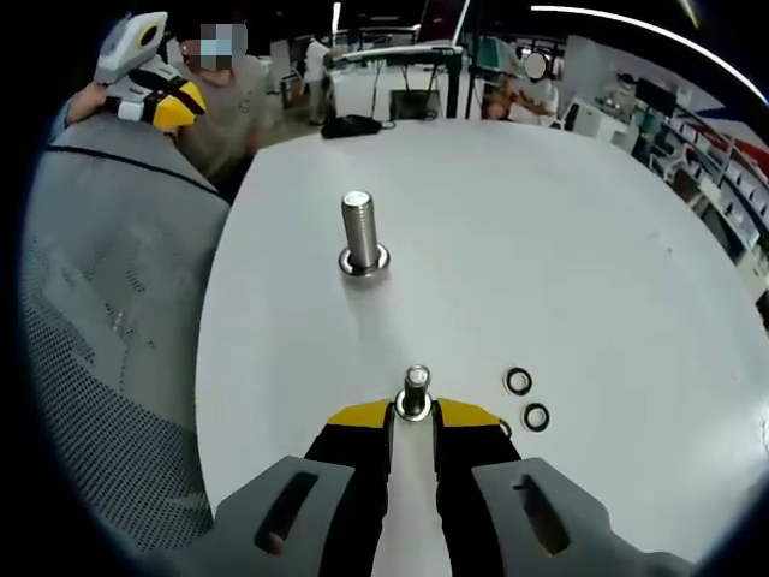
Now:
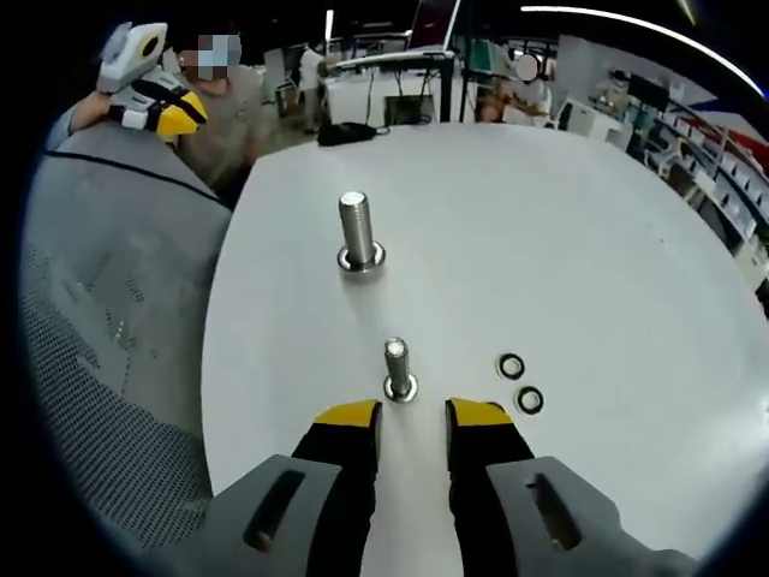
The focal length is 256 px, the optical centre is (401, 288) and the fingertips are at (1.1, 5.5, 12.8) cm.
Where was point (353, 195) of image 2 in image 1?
[358, 195]
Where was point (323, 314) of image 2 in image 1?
[324, 319]
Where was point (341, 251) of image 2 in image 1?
[343, 253]
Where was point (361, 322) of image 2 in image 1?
[363, 328]
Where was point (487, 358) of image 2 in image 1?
[493, 372]
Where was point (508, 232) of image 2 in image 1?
[516, 236]
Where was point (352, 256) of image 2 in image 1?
[355, 259]
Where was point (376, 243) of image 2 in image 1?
[380, 245]
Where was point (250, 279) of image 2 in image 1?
[248, 277]
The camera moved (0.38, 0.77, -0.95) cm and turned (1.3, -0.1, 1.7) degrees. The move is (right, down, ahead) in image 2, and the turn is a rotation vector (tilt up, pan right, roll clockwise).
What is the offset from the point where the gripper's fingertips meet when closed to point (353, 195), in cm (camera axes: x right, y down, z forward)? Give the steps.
Match in image 1: (358, 195)
Lens distortion: small
With the camera's turn undone = (358, 195) rotated by (-1.3, 0.1, -1.7) degrees = (356, 203)
Disparity in y = 203 - 195 = 8 px, too small to triangulate
Depth ≈ 15.3 cm
Right of the camera ≈ -3.0 cm
Down from the camera ≈ -5.9 cm
Offset = (right, down, depth) - fingertips = (-3.0, -5.9, 15.3) - (1.1, 5.5, 12.8) = (-4.1, -11.4, 2.5) cm
Between the fingers? no
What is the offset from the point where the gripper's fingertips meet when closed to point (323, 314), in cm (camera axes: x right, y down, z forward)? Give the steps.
Match in image 1: (324, 319)
Lens distortion: too large to triangulate
Depth ≈ 17.8 cm
Right of the camera ≈ -5.6 cm
Down from the camera ≈ 1.9 cm
Offset = (right, down, depth) - fingertips = (-5.6, 1.9, 17.8) - (1.1, 5.5, 12.8) = (-6.7, -3.6, 5.0) cm
Between the fingers? no
